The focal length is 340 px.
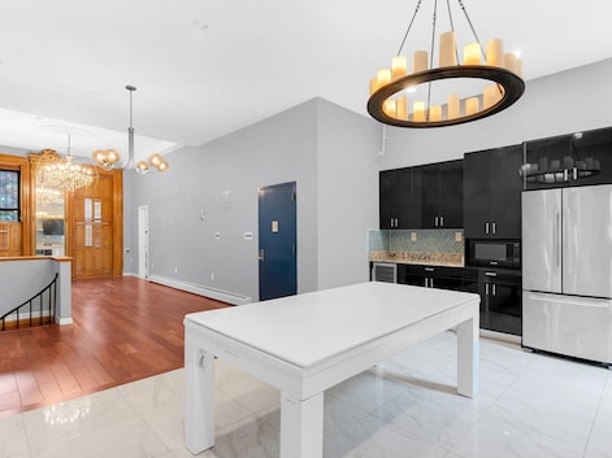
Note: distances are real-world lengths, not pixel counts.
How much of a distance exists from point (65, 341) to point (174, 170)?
4632mm

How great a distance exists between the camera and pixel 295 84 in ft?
13.5

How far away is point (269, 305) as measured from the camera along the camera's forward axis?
86.0 inches

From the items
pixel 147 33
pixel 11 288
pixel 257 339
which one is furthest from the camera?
pixel 11 288

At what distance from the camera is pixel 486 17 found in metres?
2.74

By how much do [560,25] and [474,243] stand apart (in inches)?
88.7

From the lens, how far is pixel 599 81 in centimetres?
333

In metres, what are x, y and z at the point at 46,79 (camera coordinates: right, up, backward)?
(-2.90, 1.67, -4.05)

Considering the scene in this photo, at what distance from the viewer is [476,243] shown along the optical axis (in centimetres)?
404

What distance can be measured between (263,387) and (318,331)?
4.65 ft

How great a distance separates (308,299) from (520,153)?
2967 millimetres

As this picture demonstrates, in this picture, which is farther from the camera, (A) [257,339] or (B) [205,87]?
(B) [205,87]

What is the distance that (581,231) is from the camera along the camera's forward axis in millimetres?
3161

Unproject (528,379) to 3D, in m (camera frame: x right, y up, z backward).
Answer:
(1.92, -1.30, -2.81)

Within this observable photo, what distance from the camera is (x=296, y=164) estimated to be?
4.73 metres

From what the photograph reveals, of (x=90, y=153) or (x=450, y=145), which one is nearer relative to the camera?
(x=450, y=145)

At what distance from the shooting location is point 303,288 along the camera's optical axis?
180 inches

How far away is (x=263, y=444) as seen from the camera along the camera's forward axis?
6.59 ft

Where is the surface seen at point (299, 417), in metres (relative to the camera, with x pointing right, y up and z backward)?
(-0.02, -0.73, -1.29)

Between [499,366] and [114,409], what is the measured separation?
3240 mm

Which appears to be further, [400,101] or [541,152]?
[541,152]

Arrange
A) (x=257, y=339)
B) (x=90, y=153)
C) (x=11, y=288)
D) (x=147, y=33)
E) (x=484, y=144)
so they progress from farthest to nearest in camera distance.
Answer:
(x=90, y=153), (x=11, y=288), (x=484, y=144), (x=147, y=33), (x=257, y=339)

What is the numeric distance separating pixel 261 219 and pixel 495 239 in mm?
3250
